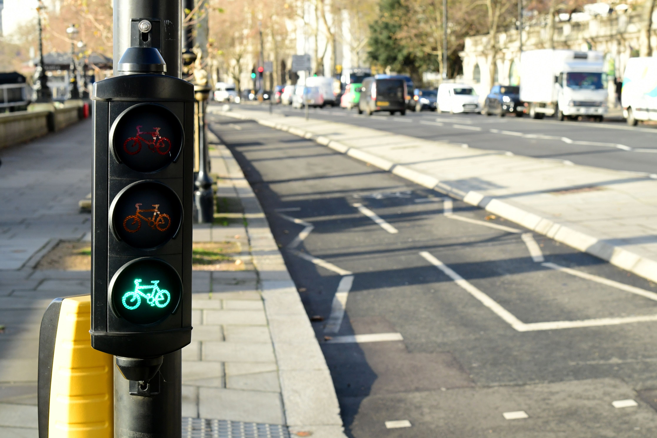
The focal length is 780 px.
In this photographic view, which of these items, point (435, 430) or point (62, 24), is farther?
point (62, 24)

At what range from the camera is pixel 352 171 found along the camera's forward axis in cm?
1852

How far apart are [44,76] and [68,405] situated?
3418 centimetres

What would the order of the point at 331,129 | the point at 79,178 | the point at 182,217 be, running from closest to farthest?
the point at 182,217
the point at 79,178
the point at 331,129

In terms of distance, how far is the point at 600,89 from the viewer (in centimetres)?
3647

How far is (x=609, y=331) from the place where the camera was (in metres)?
6.32

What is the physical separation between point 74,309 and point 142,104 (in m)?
0.93

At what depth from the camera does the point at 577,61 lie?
37.4 m

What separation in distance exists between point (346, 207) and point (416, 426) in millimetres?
8679

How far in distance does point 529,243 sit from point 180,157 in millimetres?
8233

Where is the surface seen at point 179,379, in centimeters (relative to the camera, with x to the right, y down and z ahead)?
(-48, 52, 251)

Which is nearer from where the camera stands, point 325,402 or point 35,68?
point 325,402

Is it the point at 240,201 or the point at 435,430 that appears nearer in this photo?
the point at 435,430

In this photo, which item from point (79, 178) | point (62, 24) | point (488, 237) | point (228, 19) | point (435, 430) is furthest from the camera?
point (228, 19)

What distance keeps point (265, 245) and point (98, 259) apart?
7518 millimetres

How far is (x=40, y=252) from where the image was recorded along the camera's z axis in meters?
8.76

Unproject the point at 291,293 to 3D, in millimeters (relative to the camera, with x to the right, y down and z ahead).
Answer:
(-354, 709, 7406)

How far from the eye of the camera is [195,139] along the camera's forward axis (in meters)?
13.9

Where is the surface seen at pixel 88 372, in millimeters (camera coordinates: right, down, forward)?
(-836, 535, 2717)

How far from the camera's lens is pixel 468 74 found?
244 ft

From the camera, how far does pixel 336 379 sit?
5.55m

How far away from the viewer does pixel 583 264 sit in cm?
867

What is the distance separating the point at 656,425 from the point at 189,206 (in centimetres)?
342
